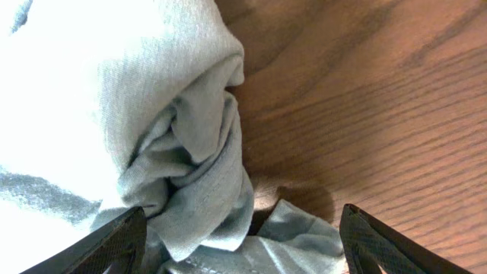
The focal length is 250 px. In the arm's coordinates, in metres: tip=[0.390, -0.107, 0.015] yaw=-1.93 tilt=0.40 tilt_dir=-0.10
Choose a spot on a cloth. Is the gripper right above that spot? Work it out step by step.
Cloth: at (120, 135)
Where the gripper would land: (244, 214)
Gap right in the picture ≈ -0.040 m
Gap up in the picture ≈ 0.034 m
Picture right, in the arm's axes = (cos(yaw), sin(yaw)) = (cos(-1.93), sin(-1.93)) = (-0.352, -0.936)
Picture up, in the arm's axes = (-sin(yaw), cos(yaw)) = (0.936, -0.352)
Move = gap right × picture right + gap up × picture up = -0.040 × (-0.352, -0.936) + 0.034 × (0.936, -0.352) = (0.046, 0.025) m
Goal = tip + move = (0.390, -0.107) + (0.046, 0.025) = (0.436, -0.082) m
Distance to move = √(0.046² + 0.025²) = 0.052 m
Lined up (within 0.02 m)? 0.052 ≥ 0.02, so no
